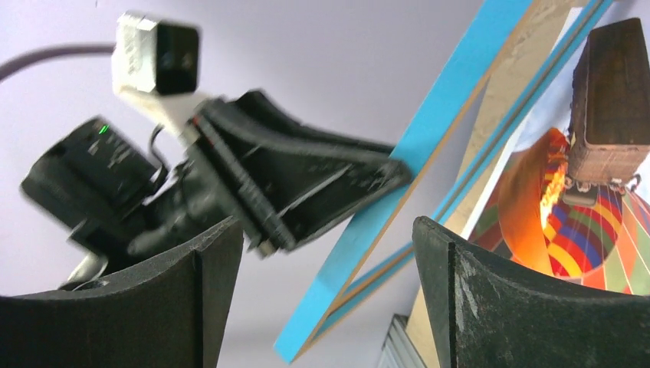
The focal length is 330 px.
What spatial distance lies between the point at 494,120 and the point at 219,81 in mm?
489

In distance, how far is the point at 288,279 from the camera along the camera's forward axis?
69.5 centimetres

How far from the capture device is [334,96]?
0.627 m

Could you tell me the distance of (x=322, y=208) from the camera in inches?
7.85

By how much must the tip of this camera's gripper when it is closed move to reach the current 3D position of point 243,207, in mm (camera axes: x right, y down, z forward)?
(-51, -5, 49)

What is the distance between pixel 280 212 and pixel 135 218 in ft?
0.391

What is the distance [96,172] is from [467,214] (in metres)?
0.551

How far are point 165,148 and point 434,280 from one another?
60.3 cm

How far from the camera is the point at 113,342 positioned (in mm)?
62

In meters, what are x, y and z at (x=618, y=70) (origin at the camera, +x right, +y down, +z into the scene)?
(0.327, -0.135, 0.374)

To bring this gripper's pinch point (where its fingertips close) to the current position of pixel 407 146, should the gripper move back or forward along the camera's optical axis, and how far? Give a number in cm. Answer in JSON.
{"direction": "forward", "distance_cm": 4.3}

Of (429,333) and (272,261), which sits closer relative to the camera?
(429,333)

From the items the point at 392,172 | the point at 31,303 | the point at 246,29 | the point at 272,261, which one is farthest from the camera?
the point at 272,261

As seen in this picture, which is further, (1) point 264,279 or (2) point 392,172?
(1) point 264,279

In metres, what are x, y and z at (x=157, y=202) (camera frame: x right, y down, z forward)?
(-0.123, 0.009, 0.235)

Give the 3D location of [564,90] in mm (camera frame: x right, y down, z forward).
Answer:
(310, -131, 438)

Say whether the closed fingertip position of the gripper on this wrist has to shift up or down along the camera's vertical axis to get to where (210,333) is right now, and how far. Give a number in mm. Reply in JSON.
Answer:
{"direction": "down", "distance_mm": 33}

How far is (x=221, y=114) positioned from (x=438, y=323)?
0.148m

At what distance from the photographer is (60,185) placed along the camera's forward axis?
209 mm

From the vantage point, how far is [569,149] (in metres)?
0.412

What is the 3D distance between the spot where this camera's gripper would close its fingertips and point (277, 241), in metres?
0.059

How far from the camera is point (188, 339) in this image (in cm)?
9.3

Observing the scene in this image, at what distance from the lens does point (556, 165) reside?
42.5 cm

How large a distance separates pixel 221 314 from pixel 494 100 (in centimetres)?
60.7

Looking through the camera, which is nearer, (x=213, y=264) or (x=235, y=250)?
(x=213, y=264)

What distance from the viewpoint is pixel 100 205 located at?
0.717 feet

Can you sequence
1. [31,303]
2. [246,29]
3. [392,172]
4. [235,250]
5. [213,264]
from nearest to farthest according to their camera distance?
1. [31,303]
2. [213,264]
3. [235,250]
4. [392,172]
5. [246,29]
